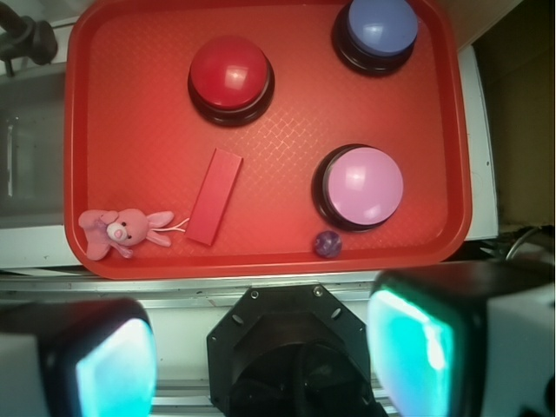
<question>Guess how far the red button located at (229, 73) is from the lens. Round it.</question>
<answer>The red button located at (229, 73) sits about 10 in away.</answer>
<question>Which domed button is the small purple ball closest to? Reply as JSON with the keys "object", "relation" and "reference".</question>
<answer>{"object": "purple ball", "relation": "next to", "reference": "pink button"}</answer>
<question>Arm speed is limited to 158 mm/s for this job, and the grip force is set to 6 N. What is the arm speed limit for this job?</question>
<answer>158 mm/s</answer>
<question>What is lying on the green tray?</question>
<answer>The tray is red, not green.</answer>
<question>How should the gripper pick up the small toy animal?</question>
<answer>Gently by its body, avoiding the string.</answer>
